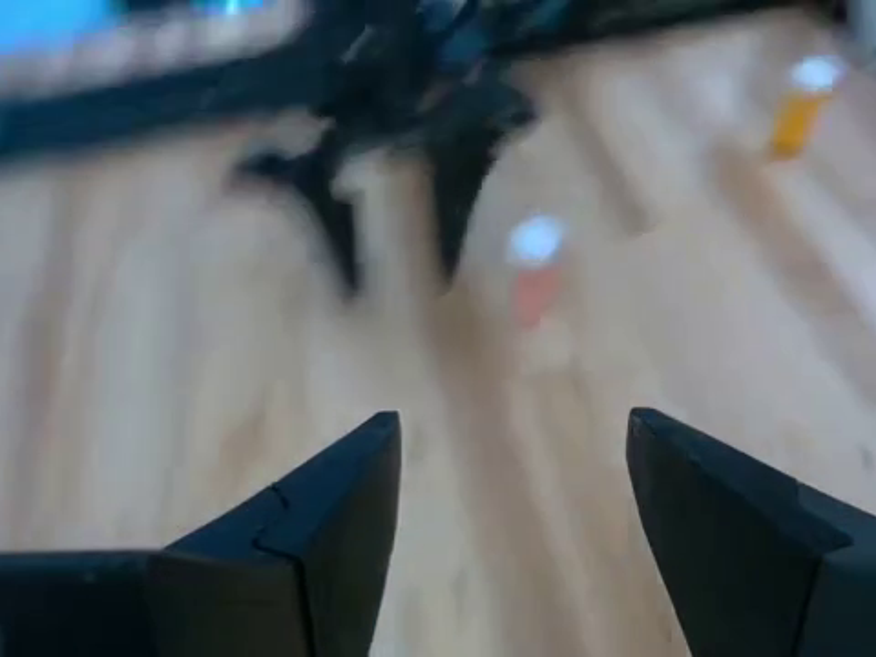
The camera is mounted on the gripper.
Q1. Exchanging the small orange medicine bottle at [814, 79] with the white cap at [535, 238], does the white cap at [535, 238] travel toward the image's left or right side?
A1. right

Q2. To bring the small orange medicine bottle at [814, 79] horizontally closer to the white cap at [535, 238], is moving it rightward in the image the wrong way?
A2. yes

